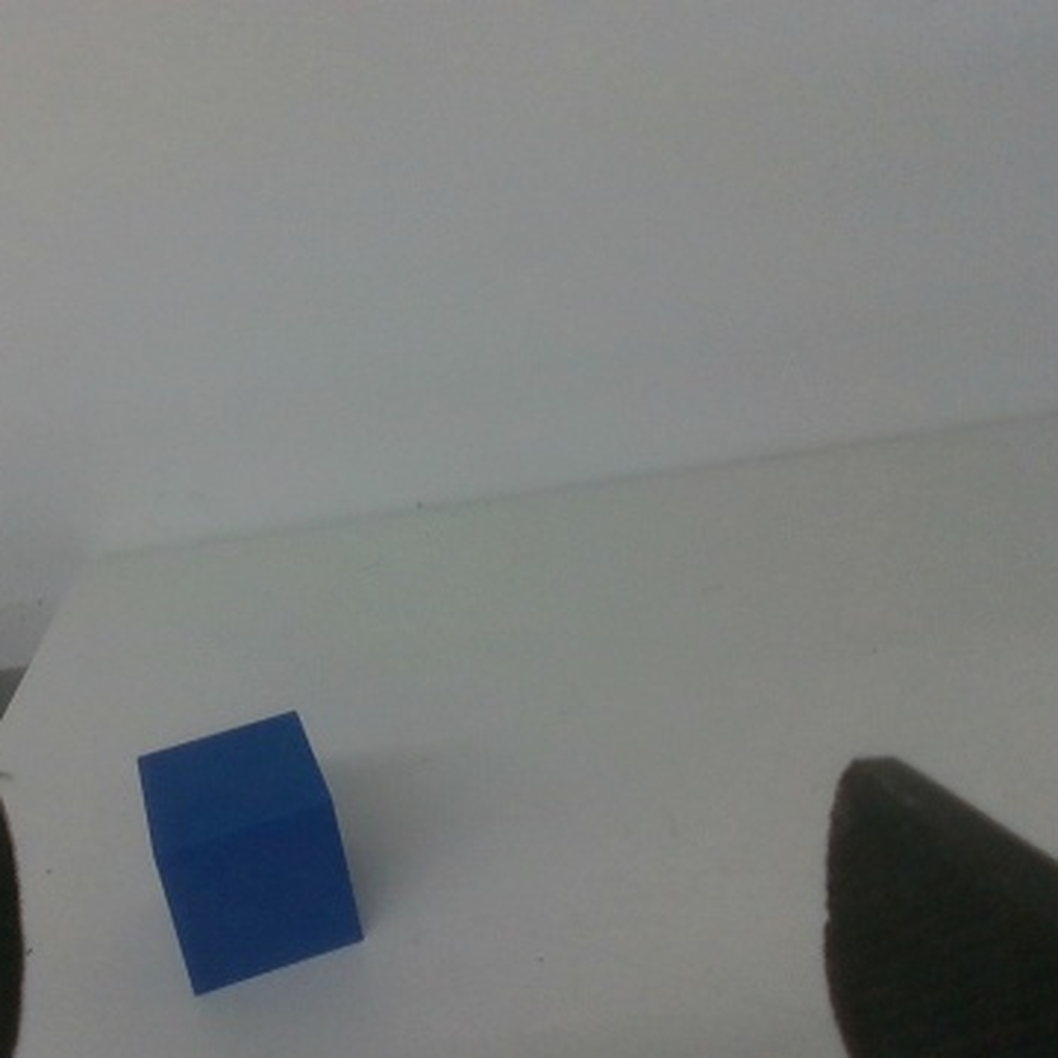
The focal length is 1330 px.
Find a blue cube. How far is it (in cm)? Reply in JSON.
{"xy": [239, 803], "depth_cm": 36.7}
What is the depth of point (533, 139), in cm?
57.0
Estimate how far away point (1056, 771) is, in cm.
40.1
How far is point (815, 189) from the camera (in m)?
0.577
